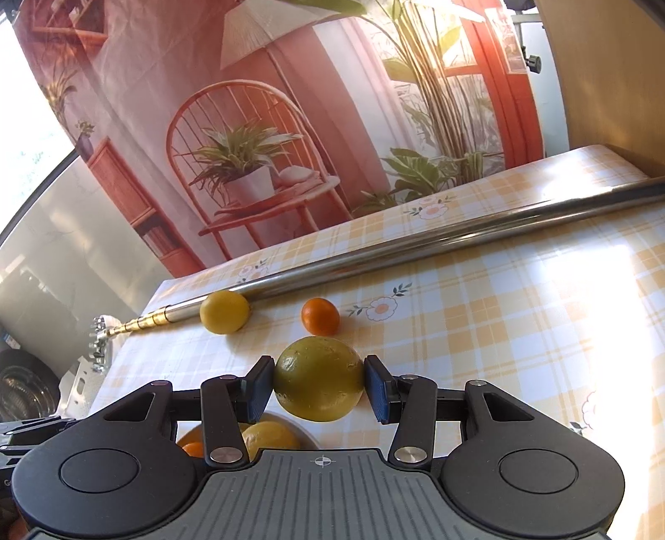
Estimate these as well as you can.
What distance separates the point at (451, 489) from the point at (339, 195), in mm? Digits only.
754
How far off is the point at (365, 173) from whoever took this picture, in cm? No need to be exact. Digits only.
71
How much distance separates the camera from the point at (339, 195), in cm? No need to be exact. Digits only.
76
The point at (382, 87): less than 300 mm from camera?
no
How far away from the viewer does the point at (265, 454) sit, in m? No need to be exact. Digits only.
0.06
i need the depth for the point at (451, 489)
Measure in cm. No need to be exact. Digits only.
4
